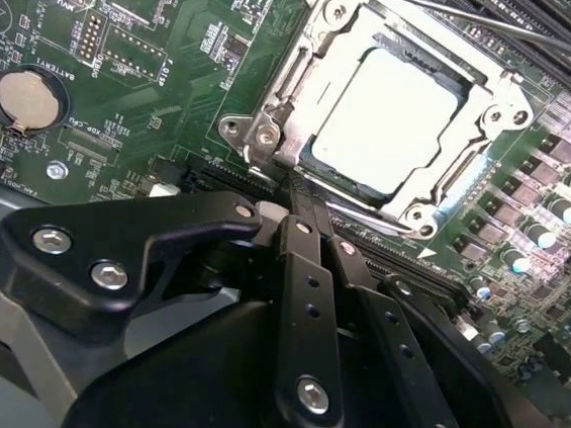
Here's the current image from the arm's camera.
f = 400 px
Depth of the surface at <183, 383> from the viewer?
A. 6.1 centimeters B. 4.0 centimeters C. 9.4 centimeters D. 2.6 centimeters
A
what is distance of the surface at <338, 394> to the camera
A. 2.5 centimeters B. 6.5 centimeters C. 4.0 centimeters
B
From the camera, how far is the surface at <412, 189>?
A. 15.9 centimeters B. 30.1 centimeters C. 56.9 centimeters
A
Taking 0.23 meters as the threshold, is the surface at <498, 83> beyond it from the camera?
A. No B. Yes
A
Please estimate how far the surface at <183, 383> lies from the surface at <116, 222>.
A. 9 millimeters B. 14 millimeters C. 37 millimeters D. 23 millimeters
C
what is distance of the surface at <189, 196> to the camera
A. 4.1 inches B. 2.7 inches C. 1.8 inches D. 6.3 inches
A
